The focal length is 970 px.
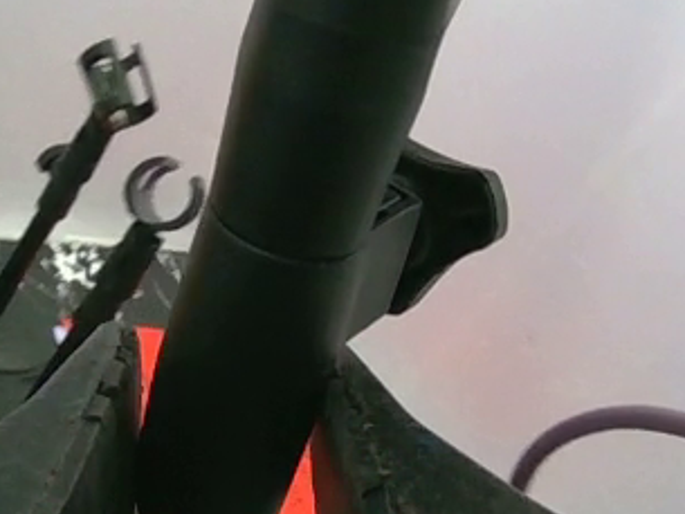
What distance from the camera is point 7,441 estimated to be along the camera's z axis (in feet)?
0.32

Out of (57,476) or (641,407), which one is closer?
(57,476)

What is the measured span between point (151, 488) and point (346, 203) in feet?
0.16

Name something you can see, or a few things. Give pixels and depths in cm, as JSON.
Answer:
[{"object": "pole", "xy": [320, 144], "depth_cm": 10.5}]

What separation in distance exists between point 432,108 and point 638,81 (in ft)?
0.66

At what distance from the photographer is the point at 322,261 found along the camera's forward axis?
0.11 meters

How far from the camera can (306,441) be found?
12.8 centimetres

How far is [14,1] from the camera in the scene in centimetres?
66.8

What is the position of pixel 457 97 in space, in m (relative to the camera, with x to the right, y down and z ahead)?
(0.108, -0.154, 0.951)

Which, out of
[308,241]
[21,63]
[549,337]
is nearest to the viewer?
[308,241]

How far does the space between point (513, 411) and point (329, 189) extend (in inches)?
32.40

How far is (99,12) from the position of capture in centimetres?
72.2

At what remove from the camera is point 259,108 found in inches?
4.11

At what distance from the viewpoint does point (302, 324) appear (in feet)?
0.38

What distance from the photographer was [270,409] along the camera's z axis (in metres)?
0.12

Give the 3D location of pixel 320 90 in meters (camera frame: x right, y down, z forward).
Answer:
(-0.003, -0.017, 0.102)

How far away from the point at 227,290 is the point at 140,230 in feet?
1.37

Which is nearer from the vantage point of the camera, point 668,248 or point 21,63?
point 21,63
